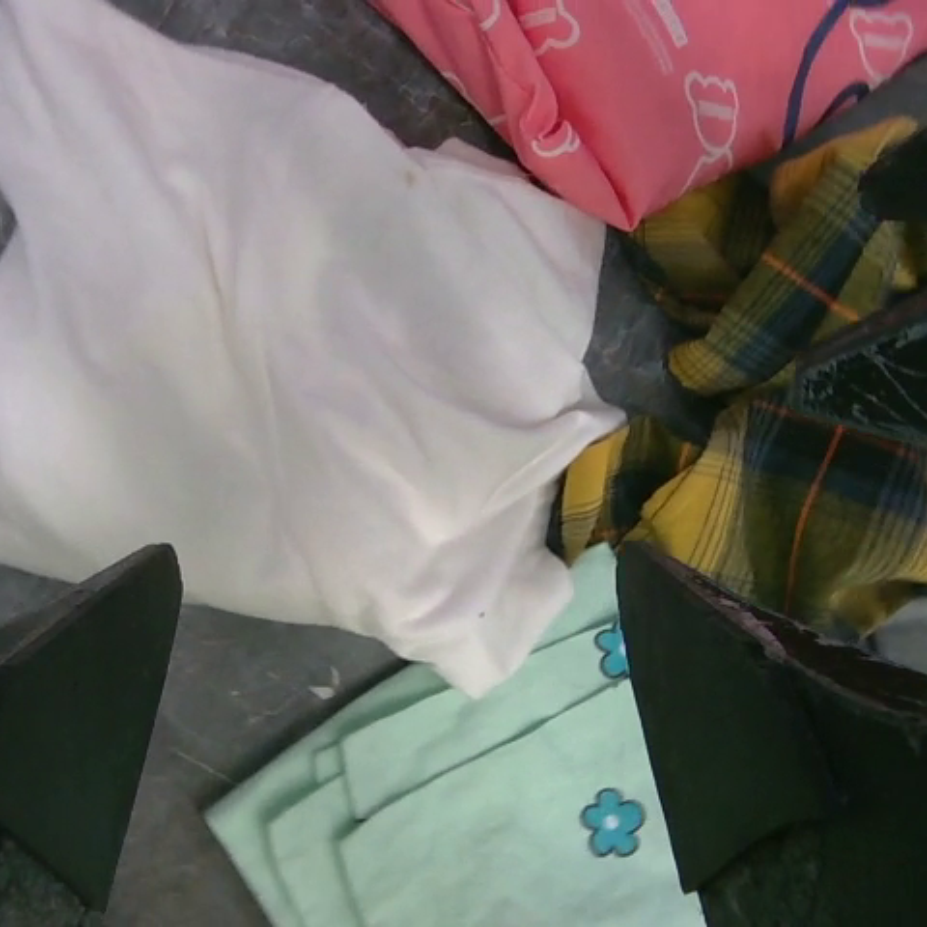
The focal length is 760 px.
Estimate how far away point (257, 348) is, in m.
0.229
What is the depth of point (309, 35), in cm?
28.9
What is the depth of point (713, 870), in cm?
10.2
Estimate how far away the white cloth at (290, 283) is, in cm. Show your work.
Actual size ≈ 16.7 cm
Opposite edges: (203, 600), (343, 96)
Apparent size = √((343 − 203)² + (600 − 96)²) = 523 px
Depth = focal length × actual size ÷ apparent size = 760 × 16.7 ÷ 523 = 24.3 cm
